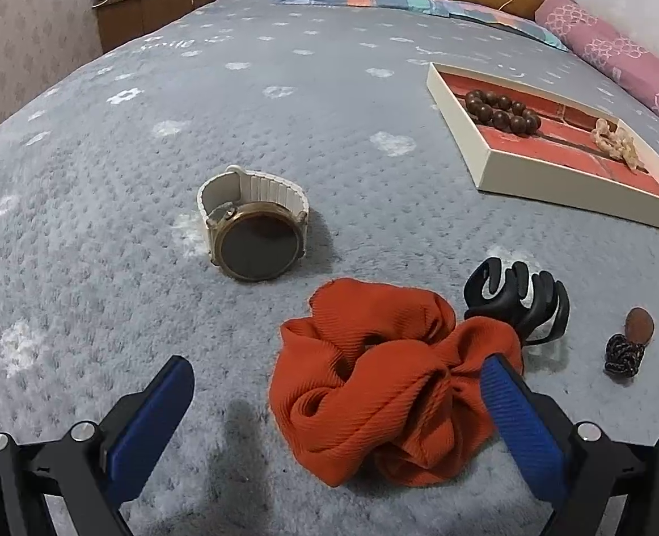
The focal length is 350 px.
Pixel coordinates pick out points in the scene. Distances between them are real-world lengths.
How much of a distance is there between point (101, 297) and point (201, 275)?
0.057 meters

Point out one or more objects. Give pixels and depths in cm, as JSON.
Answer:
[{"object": "watch", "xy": [253, 231], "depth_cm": 15.8}]

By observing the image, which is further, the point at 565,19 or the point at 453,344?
the point at 565,19

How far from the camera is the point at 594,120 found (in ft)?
1.238

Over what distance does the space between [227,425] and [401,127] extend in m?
0.284

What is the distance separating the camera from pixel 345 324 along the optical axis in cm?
11.9

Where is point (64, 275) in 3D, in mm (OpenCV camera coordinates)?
(-153, 5, 160)

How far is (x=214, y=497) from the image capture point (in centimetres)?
10.0

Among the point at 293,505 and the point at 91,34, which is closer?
the point at 293,505

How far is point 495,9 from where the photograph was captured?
4.022 ft

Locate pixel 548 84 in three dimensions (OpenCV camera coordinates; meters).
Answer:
(0.450, -0.376, 0.545)

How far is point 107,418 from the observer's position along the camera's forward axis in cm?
7.1

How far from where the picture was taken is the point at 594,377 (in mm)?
139

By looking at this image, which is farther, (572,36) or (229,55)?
(572,36)

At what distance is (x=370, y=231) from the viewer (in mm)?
202

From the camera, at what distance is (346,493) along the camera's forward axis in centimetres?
10.7

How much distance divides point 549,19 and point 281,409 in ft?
6.419

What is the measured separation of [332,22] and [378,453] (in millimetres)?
965
